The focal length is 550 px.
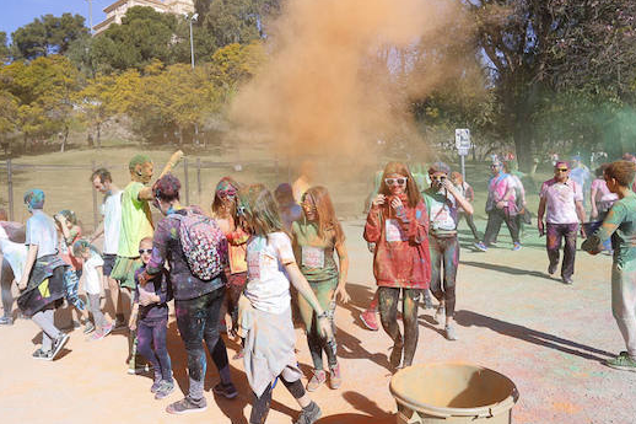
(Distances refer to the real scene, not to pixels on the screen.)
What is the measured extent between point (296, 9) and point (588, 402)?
19966mm

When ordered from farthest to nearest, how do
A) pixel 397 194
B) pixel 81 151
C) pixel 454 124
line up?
pixel 81 151, pixel 454 124, pixel 397 194

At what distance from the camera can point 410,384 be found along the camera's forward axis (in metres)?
3.07

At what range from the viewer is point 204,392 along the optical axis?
4.69 m

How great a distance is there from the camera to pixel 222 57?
125 feet

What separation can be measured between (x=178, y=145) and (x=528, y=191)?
2370cm

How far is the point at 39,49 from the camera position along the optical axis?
6583cm

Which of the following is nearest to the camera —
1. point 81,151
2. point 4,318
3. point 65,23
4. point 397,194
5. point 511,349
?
point 397,194

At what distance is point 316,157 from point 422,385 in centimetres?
1885

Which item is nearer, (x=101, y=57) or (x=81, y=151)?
(x=81, y=151)

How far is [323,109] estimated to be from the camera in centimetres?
2118

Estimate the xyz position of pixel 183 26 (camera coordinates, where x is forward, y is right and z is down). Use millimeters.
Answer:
(60213, -15221, -20950)

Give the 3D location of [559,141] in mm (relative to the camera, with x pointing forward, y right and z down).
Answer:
(51343, 21484, -6390)

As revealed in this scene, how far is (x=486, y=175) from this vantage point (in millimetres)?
32109

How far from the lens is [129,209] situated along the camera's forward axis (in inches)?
208

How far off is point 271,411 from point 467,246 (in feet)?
27.5

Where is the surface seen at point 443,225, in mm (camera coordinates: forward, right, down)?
(6037, 1324, 133)

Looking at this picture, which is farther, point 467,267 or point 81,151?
point 81,151

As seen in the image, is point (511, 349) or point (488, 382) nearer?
point (488, 382)

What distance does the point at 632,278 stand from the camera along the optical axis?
4.81m

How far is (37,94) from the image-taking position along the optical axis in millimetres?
39002

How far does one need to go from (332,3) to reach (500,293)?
1493 cm

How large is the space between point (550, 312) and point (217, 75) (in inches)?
1329
